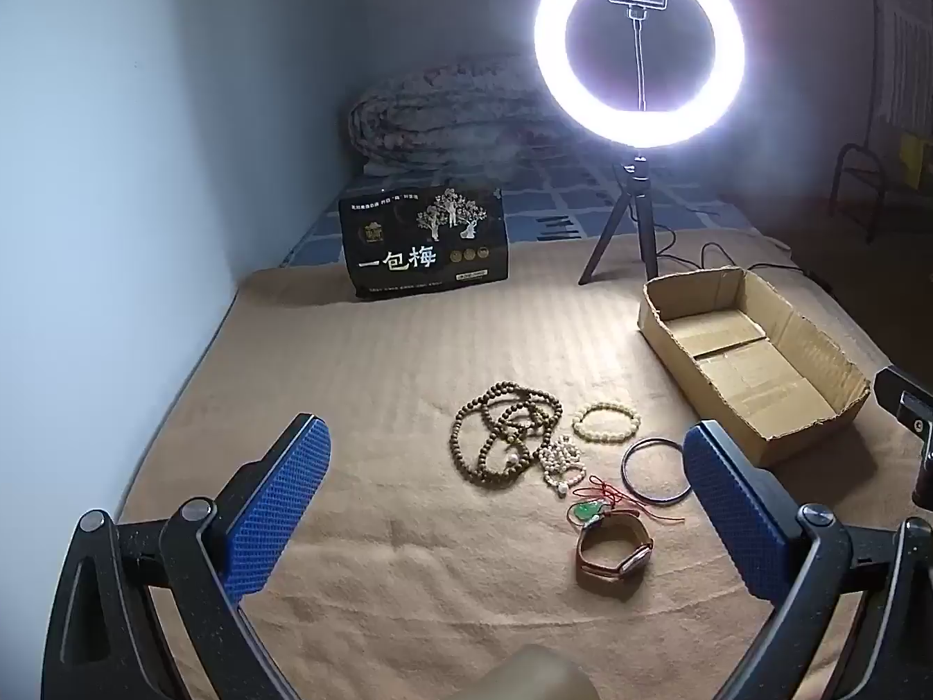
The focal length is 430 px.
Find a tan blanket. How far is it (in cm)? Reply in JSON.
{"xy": [410, 579], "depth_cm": 27.3}
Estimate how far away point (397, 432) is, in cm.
40.3
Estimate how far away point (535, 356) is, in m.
0.490
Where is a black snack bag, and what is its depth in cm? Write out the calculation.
Position in the image: (414, 238)
Opposite edges: (344, 248), (505, 228)
Span in the image = sqrt((505 - 344)^2 + (248 - 228)^2) = 162 px
Physical span ≈ 23.5 cm
Distance = focal length * physical span / span in the image = 430 * 23.5 / 162 = 62.4 cm
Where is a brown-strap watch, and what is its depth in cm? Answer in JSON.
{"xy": [629, 520], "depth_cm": 29.5}
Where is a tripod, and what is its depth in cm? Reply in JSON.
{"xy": [637, 185], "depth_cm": 52.8}
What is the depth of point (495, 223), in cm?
60.9
